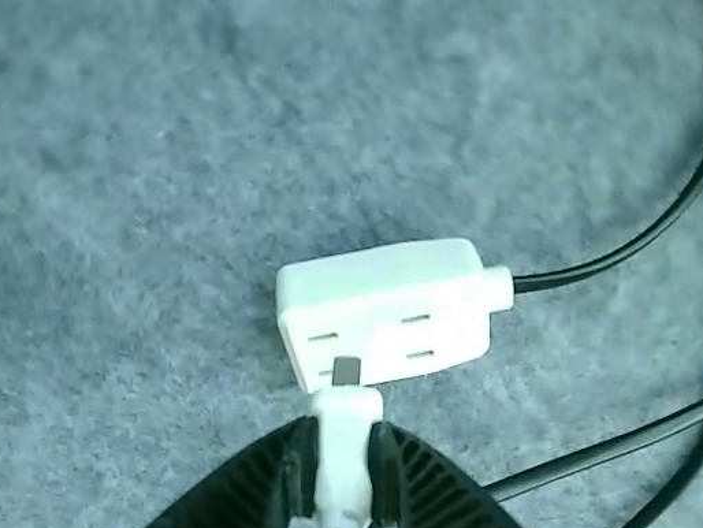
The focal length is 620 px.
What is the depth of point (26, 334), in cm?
16.5
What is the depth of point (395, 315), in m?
0.142
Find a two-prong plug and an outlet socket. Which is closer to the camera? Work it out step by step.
Two-prong plug: at (342, 479), depth: about 11.9 cm
Outlet socket: at (386, 315), depth: about 14.2 cm
Depths: 11.9 < 14.2
Closer to the camera: two-prong plug
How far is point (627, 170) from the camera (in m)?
0.156
